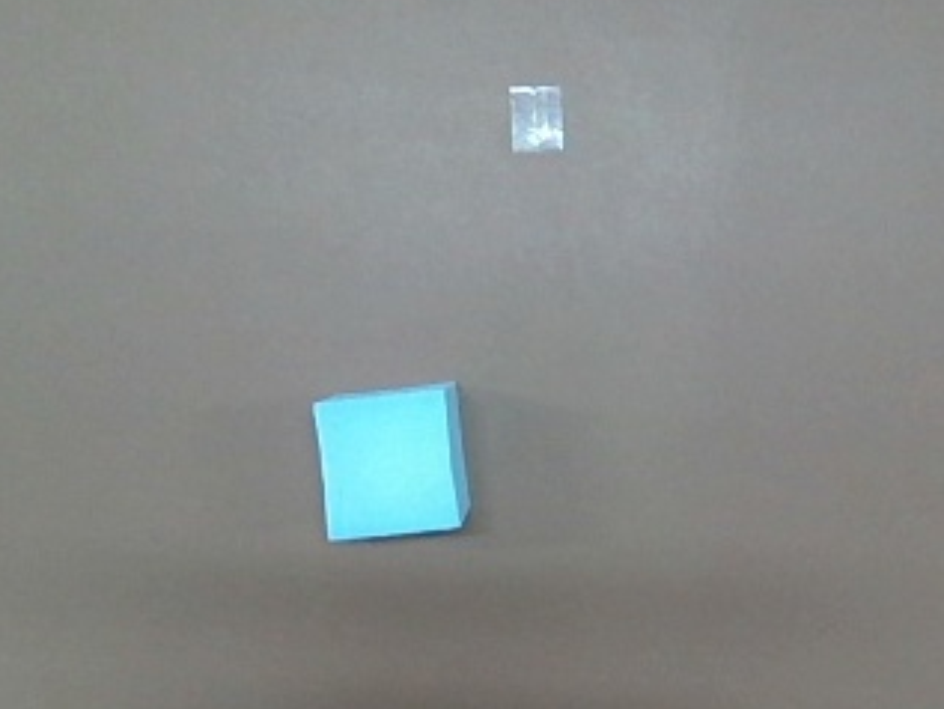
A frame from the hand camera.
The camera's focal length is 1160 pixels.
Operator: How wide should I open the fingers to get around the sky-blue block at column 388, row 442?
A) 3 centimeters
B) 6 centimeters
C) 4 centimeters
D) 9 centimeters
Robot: B)
